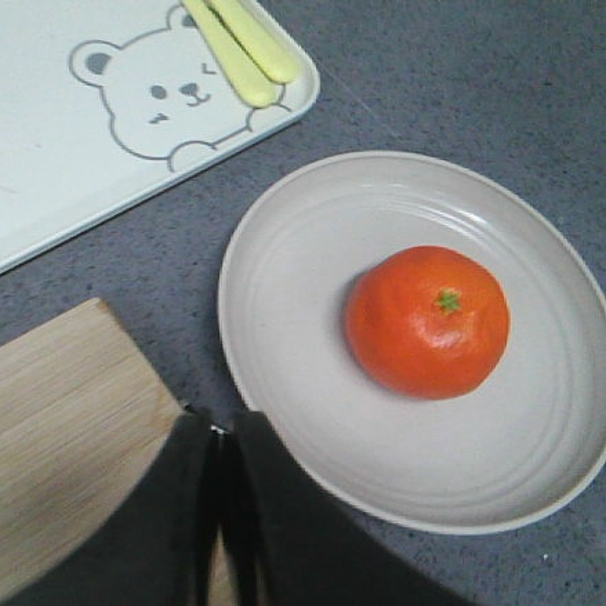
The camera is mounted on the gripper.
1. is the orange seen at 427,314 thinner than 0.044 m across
No.
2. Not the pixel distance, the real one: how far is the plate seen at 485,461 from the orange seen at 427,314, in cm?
8.6 cm.
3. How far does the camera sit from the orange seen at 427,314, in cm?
29.4 cm.
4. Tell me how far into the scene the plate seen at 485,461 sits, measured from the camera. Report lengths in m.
0.325 m.
